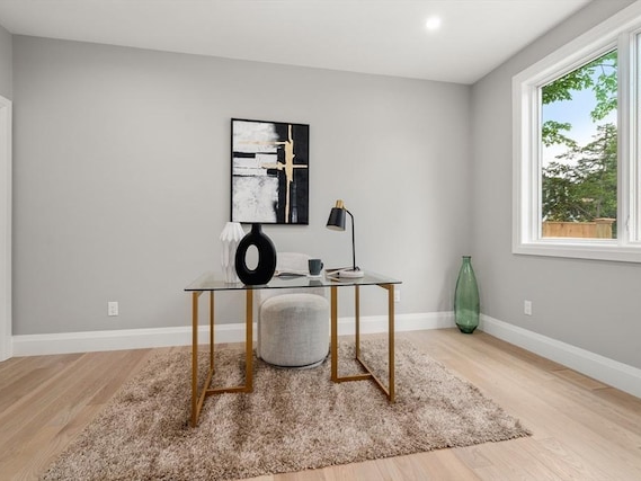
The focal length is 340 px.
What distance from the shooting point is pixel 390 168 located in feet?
11.0

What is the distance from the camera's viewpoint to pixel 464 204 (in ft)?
11.6

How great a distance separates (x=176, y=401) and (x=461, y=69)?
139 inches

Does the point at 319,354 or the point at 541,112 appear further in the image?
the point at 541,112

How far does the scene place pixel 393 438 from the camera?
156cm

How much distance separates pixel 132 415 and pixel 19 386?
3.30 feet

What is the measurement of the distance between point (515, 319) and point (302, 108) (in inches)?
105

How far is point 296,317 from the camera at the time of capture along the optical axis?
234 cm

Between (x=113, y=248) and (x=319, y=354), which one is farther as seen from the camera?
(x=113, y=248)

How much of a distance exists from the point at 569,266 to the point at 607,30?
5.13 ft

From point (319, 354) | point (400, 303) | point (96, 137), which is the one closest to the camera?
point (319, 354)

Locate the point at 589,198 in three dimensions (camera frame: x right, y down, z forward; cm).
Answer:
(195, -30, 245)

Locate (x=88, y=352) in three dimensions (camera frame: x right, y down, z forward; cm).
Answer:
(-188, 90, 284)

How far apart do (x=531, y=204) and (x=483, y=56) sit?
136 cm

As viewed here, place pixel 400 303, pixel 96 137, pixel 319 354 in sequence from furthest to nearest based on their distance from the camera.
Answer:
1. pixel 400 303
2. pixel 96 137
3. pixel 319 354

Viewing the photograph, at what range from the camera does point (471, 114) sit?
11.6 feet

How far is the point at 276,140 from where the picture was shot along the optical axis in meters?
3.10

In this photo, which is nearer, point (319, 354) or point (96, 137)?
point (319, 354)

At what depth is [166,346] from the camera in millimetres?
2956

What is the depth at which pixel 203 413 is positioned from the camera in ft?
5.92

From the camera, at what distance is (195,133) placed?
301 centimetres

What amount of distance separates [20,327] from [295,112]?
2.86 metres

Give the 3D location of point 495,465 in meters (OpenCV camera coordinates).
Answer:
(0.72, 0.92, 1.39)
